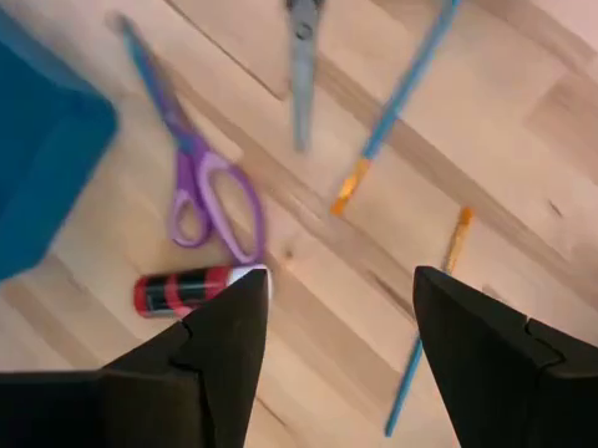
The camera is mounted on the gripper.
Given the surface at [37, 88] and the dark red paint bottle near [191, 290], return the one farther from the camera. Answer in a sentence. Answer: Comparing how far the surface at [37, 88] and the dark red paint bottle near [191, 290] are from the camera, the farther is the surface at [37, 88].
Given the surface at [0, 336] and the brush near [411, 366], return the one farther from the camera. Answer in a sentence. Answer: Comparing how far the surface at [0, 336] and the brush near [411, 366] are from the camera, the farther is the surface at [0, 336].
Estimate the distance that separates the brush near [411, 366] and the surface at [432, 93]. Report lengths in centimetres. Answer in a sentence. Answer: Between the brush near [411, 366] and the surface at [432, 93], the distance is 18 centimetres.
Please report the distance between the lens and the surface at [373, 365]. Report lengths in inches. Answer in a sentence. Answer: From where the picture was taken, the surface at [373, 365] is about 11 inches away.
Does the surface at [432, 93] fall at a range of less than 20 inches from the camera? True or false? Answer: True
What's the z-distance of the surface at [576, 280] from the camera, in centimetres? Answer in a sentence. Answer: The surface at [576, 280] lies at roughly 25 centimetres from the camera.
